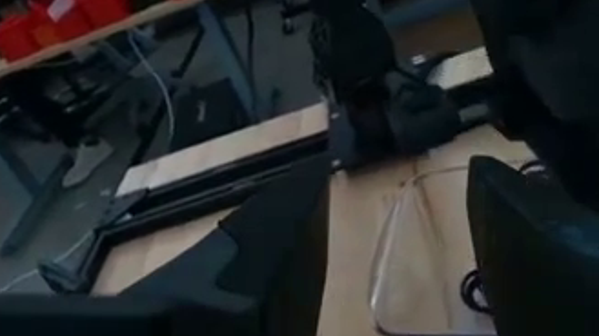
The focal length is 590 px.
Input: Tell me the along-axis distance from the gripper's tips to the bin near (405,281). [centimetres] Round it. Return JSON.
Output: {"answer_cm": 33}
